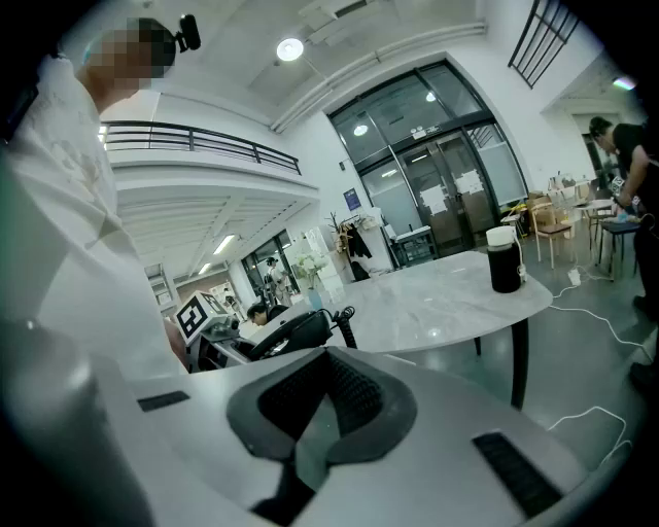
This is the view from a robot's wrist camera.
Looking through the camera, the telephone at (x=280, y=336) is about 23 centimeters away.
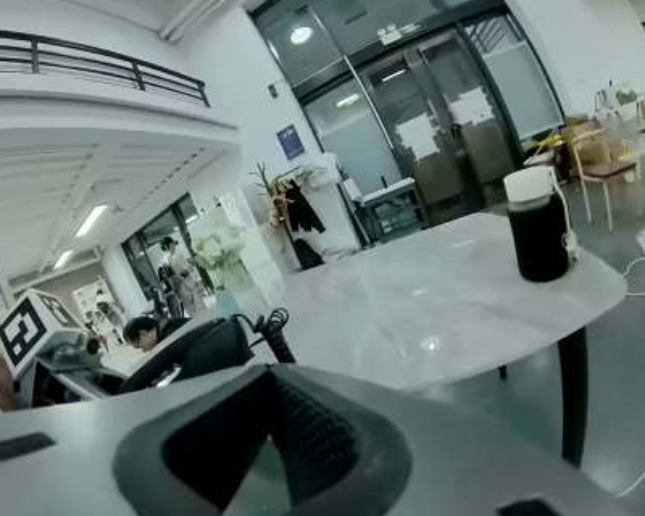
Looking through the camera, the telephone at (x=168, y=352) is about 20 centimeters away.
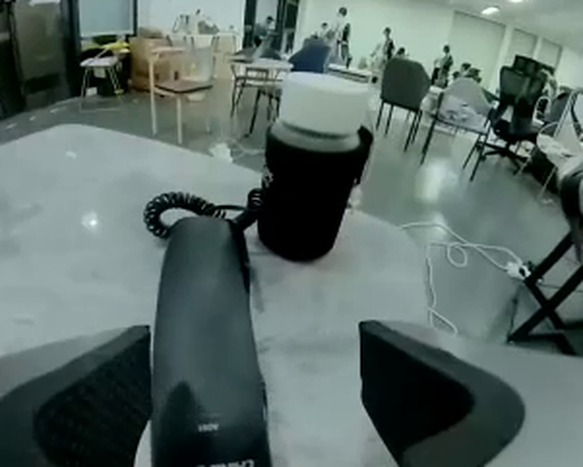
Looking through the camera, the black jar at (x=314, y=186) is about 24 centimeters away.
